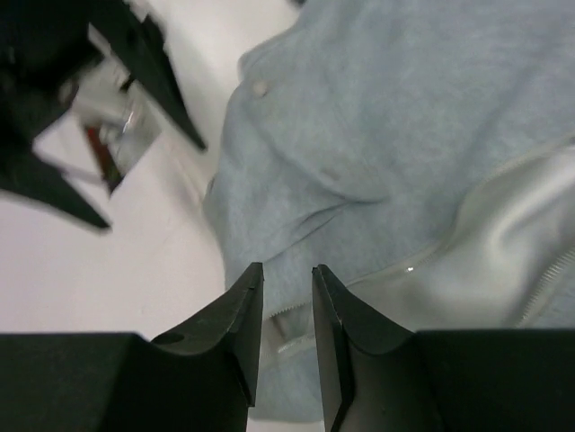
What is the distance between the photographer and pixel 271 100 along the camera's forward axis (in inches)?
12.43

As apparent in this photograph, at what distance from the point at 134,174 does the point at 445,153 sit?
1.286 ft

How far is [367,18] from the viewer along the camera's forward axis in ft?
0.925

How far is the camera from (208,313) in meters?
0.092

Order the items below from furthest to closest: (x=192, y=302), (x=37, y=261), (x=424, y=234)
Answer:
(x=37, y=261) → (x=192, y=302) → (x=424, y=234)

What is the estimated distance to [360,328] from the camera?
3.15 inches

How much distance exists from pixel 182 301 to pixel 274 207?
0.194 meters

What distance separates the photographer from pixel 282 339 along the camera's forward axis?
1.097ft

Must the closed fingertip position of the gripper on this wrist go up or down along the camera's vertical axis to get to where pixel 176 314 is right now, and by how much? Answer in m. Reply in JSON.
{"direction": "down", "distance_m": 0.087}

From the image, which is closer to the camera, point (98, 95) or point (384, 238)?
point (384, 238)

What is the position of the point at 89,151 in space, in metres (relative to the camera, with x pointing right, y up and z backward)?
(-0.311, 0.104, -0.532)

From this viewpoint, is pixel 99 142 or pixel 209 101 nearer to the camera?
pixel 209 101

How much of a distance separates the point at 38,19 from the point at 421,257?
28.1 cm

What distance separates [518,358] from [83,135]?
0.637 m

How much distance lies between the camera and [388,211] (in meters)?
0.292

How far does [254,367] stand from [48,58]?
20.8cm

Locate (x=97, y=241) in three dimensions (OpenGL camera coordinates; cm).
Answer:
(-27.8, -3.0, -49.7)

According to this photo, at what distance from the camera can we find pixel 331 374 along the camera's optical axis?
85 mm

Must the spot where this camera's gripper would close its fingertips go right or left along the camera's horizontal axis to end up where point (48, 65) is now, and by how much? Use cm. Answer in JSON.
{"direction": "left", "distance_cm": 14.0}

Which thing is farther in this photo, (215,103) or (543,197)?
(215,103)

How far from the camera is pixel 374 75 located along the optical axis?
27.6 cm

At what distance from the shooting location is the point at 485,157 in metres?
0.226

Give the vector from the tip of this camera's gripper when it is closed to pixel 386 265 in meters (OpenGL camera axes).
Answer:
(0.075, -0.014, -0.126)

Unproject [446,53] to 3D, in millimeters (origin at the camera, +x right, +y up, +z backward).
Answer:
(110, 120, -252)

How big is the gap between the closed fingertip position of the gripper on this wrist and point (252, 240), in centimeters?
13.2

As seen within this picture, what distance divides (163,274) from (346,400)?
39.7 cm

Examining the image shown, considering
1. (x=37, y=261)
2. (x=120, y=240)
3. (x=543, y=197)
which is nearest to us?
(x=543, y=197)
